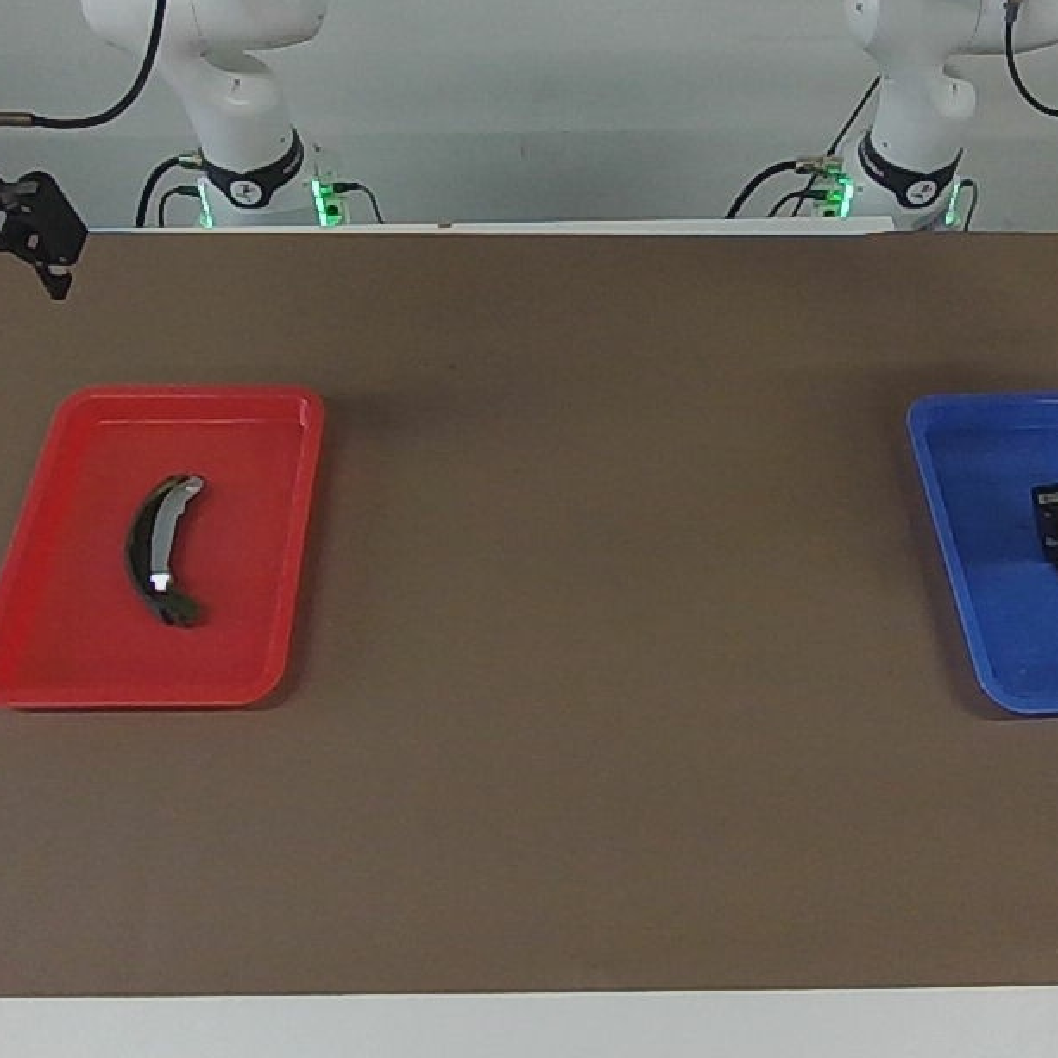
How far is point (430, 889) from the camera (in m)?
0.82
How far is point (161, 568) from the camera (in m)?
0.95
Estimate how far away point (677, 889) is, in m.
0.83
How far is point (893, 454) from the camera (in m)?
1.07
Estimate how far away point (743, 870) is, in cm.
83.9
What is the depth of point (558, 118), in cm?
187.1
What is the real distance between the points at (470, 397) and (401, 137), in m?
0.96
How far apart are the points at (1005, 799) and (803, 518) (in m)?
0.30
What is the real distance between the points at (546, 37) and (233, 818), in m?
1.33
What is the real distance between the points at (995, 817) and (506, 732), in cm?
40.7
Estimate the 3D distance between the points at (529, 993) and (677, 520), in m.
0.43
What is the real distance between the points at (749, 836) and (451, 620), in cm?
31.5
